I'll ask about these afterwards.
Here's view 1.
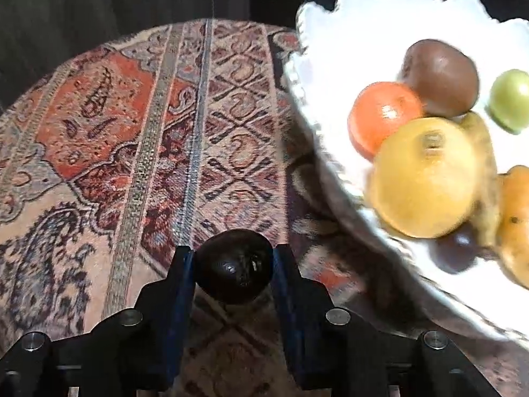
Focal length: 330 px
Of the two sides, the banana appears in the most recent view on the right.
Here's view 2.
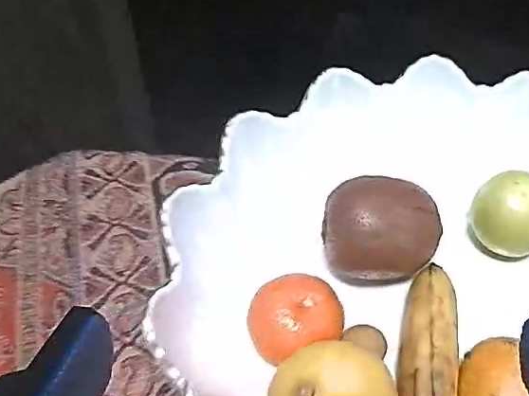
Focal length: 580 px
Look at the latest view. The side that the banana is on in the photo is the right.
